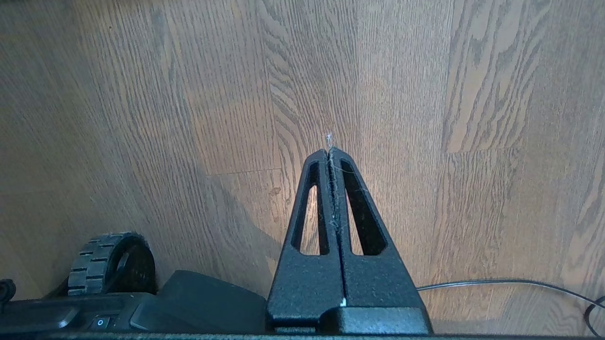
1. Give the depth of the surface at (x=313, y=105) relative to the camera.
Roughly 17.3 in.
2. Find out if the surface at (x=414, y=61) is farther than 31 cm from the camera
Yes.
